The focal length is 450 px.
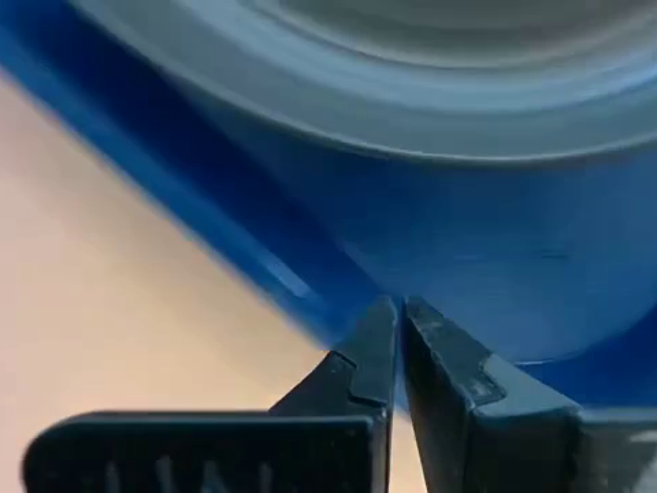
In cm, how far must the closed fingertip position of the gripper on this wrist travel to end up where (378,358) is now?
3.8

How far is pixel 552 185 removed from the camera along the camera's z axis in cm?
14.3

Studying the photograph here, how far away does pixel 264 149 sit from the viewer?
149mm

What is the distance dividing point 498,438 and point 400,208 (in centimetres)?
10.5

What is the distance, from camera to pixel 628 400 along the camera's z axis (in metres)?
0.152

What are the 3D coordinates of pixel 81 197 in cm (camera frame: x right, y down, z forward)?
(-8.5, -1.7, 16.0)

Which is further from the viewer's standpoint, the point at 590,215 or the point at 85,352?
the point at 85,352

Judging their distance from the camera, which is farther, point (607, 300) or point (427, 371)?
point (607, 300)

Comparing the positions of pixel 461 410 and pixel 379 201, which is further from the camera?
pixel 379 201

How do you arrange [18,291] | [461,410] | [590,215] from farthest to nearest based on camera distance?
[18,291], [590,215], [461,410]

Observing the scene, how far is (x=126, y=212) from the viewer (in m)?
0.159

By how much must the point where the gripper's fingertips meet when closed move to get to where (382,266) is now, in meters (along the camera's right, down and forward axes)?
(0.000, -0.011, 0.049)

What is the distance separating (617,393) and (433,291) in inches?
3.06

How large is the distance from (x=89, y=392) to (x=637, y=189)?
22.1cm

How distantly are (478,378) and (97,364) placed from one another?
16.7 cm

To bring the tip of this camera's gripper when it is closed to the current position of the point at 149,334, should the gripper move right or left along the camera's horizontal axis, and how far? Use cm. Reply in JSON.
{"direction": "left", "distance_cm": 8.7}

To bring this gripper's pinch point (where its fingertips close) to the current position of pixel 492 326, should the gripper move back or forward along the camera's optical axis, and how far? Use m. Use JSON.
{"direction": "forward", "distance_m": 0.052}

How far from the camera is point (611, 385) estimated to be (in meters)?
0.155

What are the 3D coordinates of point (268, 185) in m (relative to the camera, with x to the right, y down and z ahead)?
(-0.020, -0.021, 0.152)

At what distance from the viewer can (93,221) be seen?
0.162 metres

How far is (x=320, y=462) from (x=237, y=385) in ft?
0.497

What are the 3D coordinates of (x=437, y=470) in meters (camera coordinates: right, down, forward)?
(0.019, 0.039, 0.077)

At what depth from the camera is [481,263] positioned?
154 mm

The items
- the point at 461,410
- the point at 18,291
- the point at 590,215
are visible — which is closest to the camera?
the point at 461,410

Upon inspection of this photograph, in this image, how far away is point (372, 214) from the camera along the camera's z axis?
15.2 cm

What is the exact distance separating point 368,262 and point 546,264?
0.063 meters

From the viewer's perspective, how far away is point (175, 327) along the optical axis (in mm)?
170
